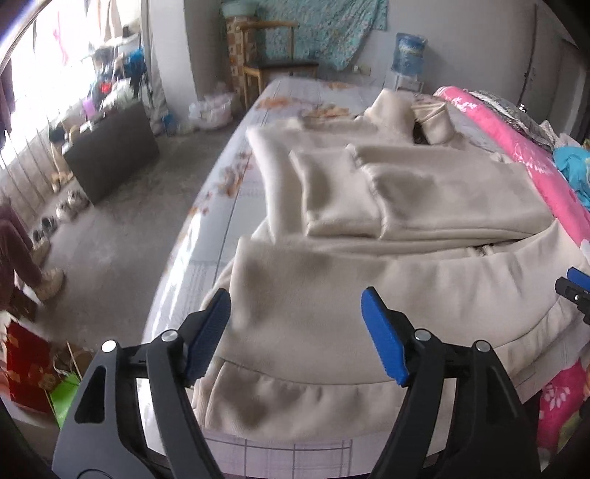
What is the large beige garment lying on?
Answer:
a bed with a patterned sheet
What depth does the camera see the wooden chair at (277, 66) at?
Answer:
Around 1060 mm.
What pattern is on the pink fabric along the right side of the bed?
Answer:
It has a white floral pattern.
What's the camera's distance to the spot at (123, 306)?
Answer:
Somewhere near 623 mm.
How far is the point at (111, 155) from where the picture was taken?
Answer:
Estimated at 914 mm.
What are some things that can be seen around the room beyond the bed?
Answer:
a wooden chair, a water jug, shoes, bags and a curtain
